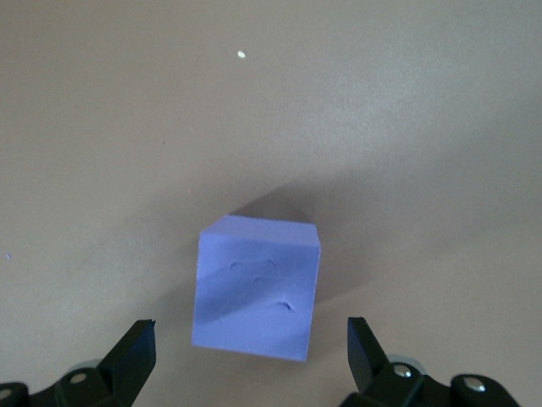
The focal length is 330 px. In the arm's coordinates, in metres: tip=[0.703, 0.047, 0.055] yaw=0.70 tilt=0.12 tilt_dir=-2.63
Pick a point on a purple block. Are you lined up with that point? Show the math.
Purple block: at (258, 289)
Spot straight below the gripper: (251, 322)
Offset right in the picture ≈ 0.004 m
Offset up in the picture ≈ 0.017 m
Picture right, in the arm's axes = (cos(yaw), sin(yaw)) = (cos(0.70), sin(0.70)) = (0.765, 0.644)
Picture up, in the arm's axes = (-sin(yaw), cos(yaw)) = (-0.644, 0.765)
Move = offset right · picture right + offset up · picture up = 0.004 · (0.765, 0.644) + 0.017 · (-0.644, 0.765) = (-0.008, 0.016) m
Target = tip + move = (0.703, 0.047) + (-0.008, 0.016) = (0.695, 0.063) m
Distance to move = √((-0.008)² + 0.016²) = 0.018 m
Lined up (within 0.02 m)? 0.018 < 0.02, so yes
